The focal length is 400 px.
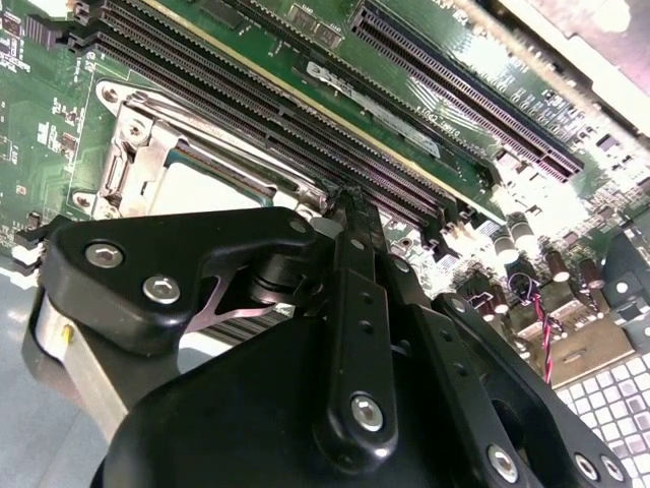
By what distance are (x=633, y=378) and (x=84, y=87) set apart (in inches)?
9.05

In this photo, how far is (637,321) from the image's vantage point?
0.516 feet

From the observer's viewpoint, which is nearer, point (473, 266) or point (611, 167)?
point (611, 167)

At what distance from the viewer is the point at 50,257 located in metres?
0.071

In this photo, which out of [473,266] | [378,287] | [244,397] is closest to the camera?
[244,397]

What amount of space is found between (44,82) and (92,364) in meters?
0.121

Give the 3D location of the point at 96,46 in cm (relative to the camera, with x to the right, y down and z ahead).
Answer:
(-7.1, -6.1, 12.5)

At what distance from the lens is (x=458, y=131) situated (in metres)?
0.140

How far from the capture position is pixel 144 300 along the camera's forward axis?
71mm

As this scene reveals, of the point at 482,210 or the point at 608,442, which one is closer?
the point at 482,210

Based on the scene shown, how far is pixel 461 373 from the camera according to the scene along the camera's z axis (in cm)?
8.4

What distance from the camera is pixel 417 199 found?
6.04 inches

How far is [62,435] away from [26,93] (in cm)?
14.2

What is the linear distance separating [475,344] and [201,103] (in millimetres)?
114

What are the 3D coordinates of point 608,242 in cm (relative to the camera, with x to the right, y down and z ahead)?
(11.9, 0.1, 16.7)

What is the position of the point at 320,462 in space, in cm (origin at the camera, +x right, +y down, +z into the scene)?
(-0.1, 3.4, 6.1)

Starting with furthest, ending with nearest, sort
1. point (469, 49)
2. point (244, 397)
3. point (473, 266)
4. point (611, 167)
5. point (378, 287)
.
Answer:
point (473, 266) → point (611, 167) → point (469, 49) → point (378, 287) → point (244, 397)

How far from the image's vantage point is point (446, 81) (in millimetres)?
120

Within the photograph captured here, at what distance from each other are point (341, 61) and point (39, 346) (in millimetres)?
111

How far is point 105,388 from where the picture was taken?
6.6 centimetres

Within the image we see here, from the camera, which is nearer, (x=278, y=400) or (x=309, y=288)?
(x=278, y=400)

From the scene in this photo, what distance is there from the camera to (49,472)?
164 mm
